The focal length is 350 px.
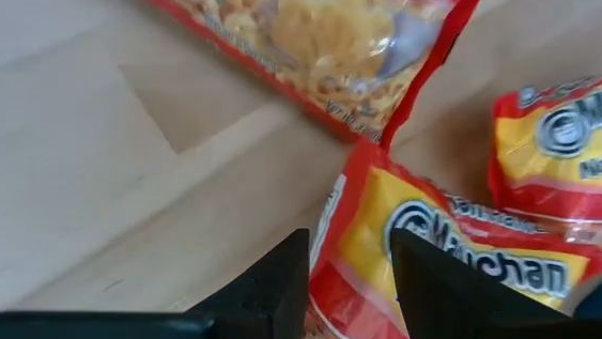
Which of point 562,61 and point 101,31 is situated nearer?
point 101,31

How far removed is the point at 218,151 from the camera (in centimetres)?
13.3

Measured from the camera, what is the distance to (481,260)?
0.13 metres

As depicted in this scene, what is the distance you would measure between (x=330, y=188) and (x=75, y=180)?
9.5cm

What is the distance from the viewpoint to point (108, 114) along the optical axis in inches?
4.68

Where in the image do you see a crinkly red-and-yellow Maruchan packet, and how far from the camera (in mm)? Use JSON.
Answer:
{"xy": [488, 241], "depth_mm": 136}

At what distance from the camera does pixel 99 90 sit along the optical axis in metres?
0.12

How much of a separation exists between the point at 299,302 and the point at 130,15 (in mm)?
106

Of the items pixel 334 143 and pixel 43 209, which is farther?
pixel 334 143

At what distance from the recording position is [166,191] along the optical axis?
12.8 centimetres

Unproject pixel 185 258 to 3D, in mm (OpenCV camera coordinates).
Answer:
(-44, 34, 133)

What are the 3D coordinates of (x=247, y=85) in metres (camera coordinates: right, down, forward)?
(-0.020, -0.032, 0.134)

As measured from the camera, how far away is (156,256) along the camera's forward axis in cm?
12.9

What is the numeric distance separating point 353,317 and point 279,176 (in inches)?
2.40

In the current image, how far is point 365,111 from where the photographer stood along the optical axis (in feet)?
0.41

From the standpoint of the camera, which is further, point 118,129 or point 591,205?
point 591,205

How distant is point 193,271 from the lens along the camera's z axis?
13.5 cm

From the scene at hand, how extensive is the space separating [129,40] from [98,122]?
0.096 ft
